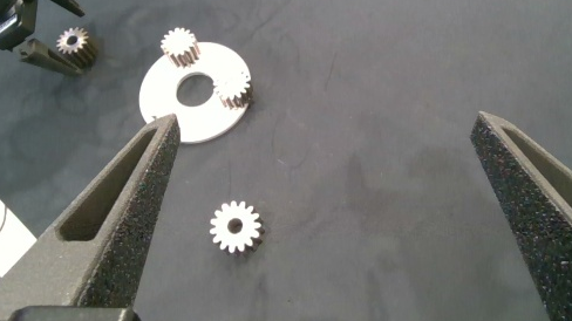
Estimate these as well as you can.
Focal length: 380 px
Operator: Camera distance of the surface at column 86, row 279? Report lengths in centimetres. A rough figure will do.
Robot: The depth is 7 centimetres.
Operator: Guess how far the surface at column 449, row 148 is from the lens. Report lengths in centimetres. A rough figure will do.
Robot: Looks like 42 centimetres.
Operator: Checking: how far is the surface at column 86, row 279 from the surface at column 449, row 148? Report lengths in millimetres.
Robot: They're about 414 millimetres apart.
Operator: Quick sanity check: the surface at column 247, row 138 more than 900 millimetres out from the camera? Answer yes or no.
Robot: No
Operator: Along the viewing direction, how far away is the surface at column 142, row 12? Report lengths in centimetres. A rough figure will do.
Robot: About 53 centimetres from the camera.
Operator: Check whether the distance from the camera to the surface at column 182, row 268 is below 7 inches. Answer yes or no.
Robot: No
